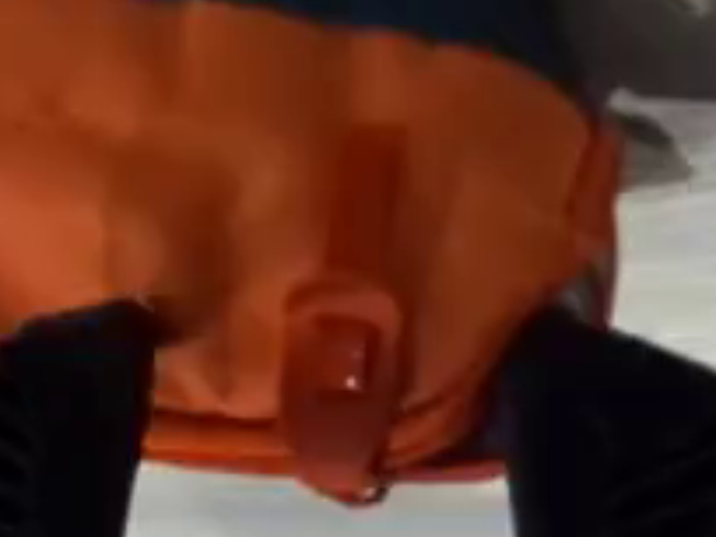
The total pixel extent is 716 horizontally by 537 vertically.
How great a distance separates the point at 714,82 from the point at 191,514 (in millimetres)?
278

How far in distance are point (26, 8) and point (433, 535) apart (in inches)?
9.09

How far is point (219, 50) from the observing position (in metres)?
0.20

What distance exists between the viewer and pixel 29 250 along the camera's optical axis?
21.2cm

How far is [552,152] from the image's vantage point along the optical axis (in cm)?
20.4

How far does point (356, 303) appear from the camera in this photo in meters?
0.18

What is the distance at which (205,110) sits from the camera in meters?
0.20

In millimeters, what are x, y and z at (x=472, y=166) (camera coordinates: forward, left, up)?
(200, -18, 16)

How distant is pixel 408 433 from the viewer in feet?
0.67

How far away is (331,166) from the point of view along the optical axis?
0.19 m

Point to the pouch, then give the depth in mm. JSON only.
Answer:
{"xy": [85, 194], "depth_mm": 204}

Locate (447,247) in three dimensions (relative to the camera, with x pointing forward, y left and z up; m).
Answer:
(0.200, -0.014, 0.003)

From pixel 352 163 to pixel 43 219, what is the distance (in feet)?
0.18

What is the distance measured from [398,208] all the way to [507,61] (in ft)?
0.10

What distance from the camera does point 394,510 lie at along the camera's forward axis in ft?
1.28
